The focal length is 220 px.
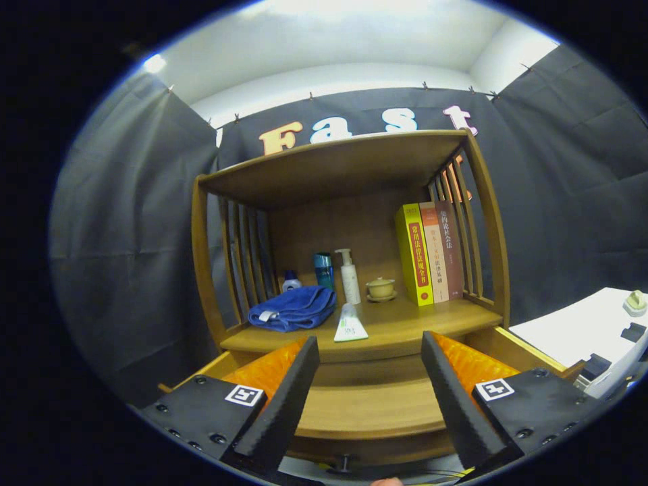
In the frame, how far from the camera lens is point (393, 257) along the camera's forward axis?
61.2cm

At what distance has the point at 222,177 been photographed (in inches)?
16.43

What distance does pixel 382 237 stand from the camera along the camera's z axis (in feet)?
2.050

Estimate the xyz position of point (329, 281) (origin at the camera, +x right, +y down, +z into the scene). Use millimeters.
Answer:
(12, 126, 620)

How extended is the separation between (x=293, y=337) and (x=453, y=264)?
0.386 meters

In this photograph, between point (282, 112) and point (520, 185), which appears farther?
point (282, 112)

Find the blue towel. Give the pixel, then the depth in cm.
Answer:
(291, 308), 46.2 cm

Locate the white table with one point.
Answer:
[578,331]

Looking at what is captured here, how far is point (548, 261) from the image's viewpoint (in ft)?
2.431

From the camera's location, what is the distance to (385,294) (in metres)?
0.560

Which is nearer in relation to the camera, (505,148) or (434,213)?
(434,213)

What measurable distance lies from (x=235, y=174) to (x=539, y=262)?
1.415m

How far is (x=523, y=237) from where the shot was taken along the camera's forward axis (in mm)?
831

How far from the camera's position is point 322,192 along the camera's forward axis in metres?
0.597

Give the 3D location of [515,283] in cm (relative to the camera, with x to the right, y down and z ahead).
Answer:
(99.1, 24.4, 82.2)

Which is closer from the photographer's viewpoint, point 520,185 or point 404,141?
point 404,141

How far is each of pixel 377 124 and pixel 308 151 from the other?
1.191 m

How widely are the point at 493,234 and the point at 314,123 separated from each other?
4.996ft

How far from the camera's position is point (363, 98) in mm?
1316
